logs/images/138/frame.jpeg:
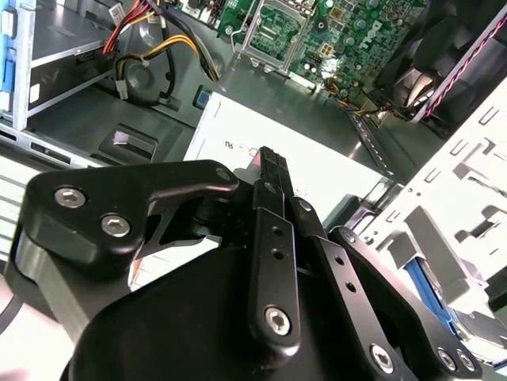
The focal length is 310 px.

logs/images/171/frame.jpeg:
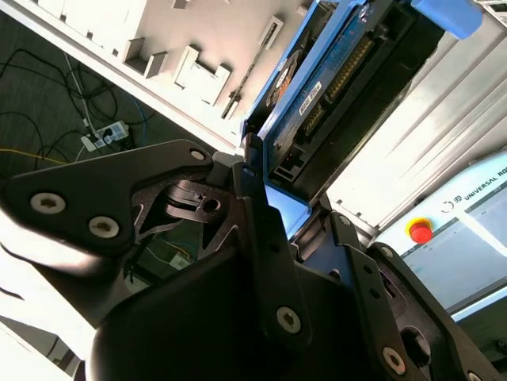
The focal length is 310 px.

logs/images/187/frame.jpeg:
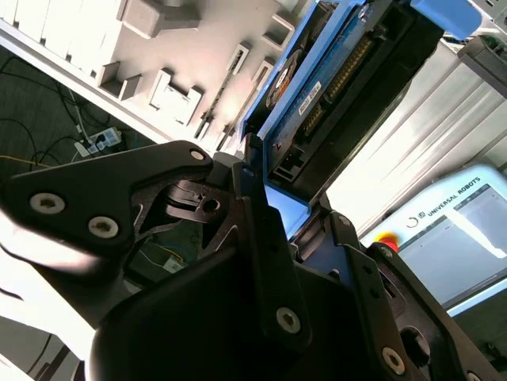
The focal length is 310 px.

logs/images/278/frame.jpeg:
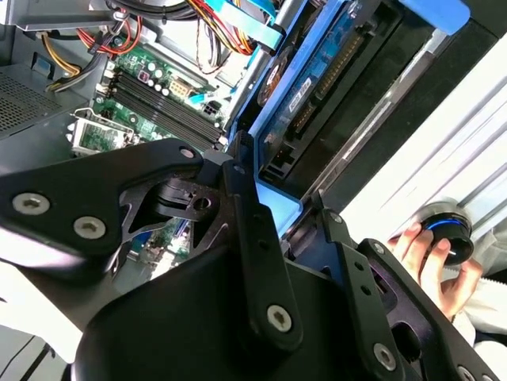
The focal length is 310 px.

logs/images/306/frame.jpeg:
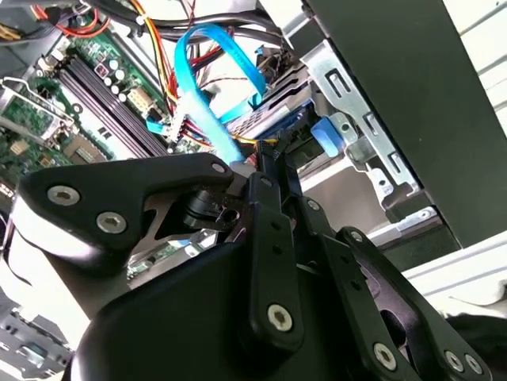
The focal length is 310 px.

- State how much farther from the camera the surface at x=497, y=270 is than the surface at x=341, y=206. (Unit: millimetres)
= 133
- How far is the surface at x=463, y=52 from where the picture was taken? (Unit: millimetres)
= 113
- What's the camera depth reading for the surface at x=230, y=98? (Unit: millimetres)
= 304
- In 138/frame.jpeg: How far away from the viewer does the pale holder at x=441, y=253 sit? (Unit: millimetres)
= 346
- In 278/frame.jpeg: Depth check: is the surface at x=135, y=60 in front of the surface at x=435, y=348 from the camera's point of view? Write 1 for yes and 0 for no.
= 0
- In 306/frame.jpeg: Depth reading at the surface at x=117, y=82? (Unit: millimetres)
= 301
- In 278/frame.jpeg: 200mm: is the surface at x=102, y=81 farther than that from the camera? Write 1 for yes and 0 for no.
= 1
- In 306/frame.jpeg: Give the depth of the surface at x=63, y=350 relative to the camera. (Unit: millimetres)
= 351
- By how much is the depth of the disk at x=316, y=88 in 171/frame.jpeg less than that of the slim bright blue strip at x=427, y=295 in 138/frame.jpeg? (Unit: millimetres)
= 236
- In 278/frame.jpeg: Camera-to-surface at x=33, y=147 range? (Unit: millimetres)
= 319
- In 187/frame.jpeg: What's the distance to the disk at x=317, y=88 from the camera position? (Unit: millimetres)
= 131
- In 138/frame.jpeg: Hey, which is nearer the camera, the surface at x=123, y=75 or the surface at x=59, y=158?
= surface at x=59, y=158
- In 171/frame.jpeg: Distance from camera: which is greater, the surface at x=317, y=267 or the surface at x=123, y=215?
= surface at x=317, y=267
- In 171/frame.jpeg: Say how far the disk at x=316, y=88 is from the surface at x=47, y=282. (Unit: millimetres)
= 116
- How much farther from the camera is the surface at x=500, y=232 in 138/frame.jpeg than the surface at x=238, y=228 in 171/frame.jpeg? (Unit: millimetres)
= 318
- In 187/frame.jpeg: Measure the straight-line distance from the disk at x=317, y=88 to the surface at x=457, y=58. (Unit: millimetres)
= 357
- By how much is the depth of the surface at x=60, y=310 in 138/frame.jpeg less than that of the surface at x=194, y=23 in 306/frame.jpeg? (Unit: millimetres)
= 162
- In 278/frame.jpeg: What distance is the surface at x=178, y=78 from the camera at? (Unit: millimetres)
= 344
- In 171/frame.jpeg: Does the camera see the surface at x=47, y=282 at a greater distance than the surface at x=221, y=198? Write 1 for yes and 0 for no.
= 0
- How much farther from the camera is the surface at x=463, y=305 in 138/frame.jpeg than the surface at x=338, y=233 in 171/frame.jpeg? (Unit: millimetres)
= 185
